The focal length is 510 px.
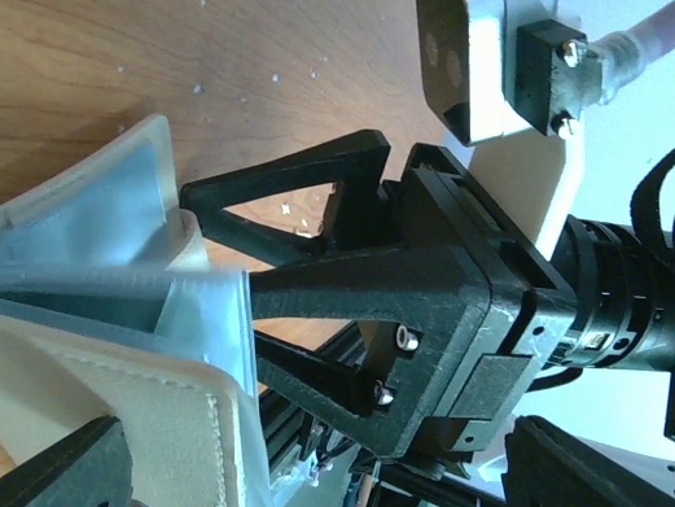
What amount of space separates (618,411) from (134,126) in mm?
765

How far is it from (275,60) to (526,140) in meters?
0.12

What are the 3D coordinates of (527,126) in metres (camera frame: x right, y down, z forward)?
(0.052, -0.034, 0.141)

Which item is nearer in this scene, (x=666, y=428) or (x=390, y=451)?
(x=390, y=451)

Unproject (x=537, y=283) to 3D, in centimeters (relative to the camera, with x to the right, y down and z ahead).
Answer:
(5.3, 0.8, 13.7)

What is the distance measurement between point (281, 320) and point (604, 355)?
0.662ft

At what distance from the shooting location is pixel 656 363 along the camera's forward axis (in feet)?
0.61

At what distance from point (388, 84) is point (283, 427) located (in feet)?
0.92

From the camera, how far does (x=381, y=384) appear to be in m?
0.14

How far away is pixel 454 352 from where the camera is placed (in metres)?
0.13

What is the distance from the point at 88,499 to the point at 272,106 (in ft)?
0.60

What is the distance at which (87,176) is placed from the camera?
0.429 feet

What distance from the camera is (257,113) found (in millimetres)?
218

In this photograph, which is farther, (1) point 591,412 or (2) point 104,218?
(1) point 591,412

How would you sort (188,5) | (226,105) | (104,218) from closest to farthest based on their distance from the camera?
(104,218), (188,5), (226,105)

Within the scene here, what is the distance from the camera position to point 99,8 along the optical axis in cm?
12.6

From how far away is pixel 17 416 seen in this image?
106 millimetres

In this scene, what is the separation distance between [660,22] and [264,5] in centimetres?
13.6

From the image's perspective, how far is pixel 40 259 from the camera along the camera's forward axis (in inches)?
4.65

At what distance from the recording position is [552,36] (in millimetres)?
119

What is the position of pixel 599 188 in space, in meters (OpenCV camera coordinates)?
(0.369, -0.091, 0.735)

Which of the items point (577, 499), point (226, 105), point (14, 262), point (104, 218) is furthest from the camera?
point (226, 105)

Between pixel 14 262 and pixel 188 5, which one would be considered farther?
pixel 188 5
